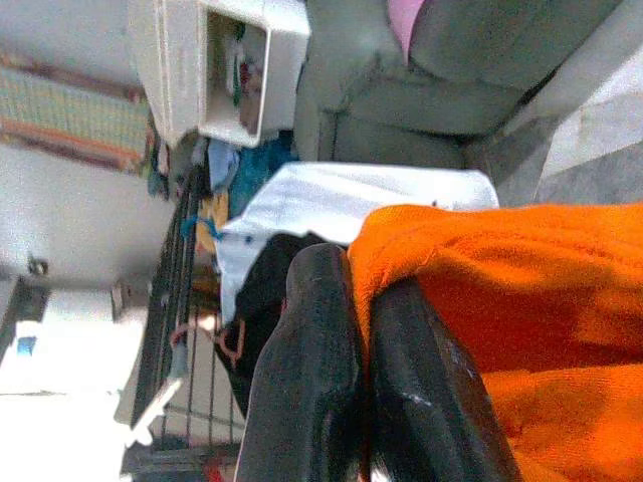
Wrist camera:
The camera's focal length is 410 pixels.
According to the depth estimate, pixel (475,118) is 104.8 cm from the camera.
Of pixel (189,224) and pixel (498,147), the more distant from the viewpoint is pixel (498,147).
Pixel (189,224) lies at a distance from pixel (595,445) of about 80.2 cm.
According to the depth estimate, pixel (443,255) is 7.7 cm from the camera.
